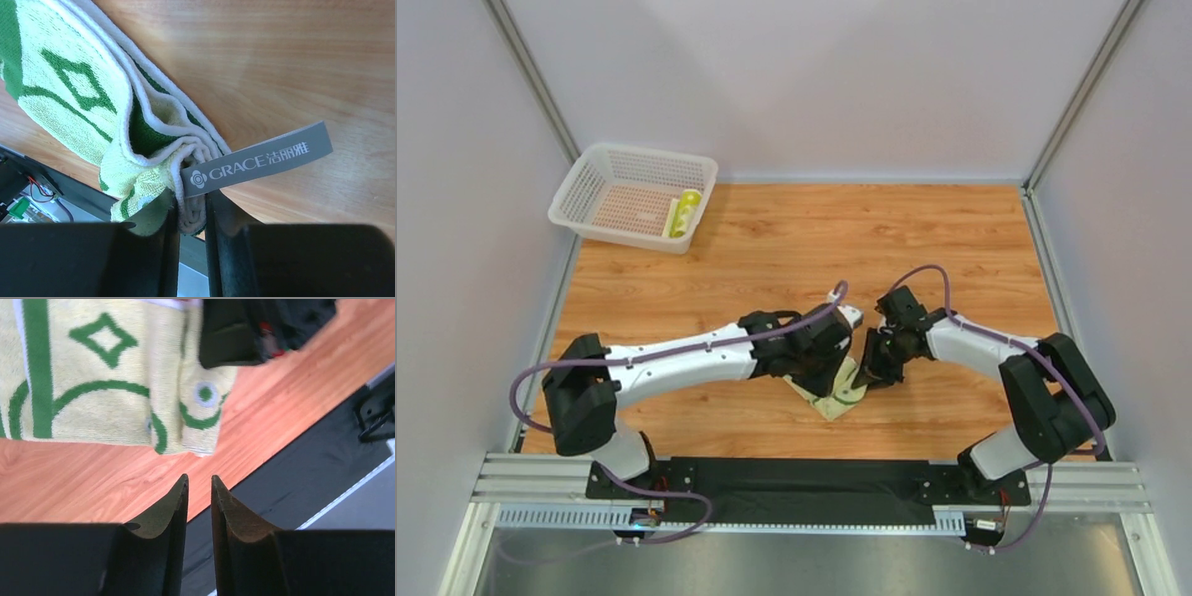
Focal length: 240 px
3D dist the grey label at pixel <259, 157> to the surface at <195, 70>: 5 centimetres.
farther from viewpoint the grey label at pixel <259, 157> vs the surface at <346, 277>: The grey label at pixel <259, 157>.
true distance the surface at <371, 116> to the towel at pixel <74, 92>: 14 centimetres.
foreground pick, the surface at <342, 196> vs the towel at pixel <74, 92>: The surface at <342, 196>.
the surface at <371, 116> vs the surface at <195, 70> nearer camera: The surface at <371, 116>.
the surface at <149, 223> vs the surface at <98, 258> nearer camera: The surface at <98, 258>.
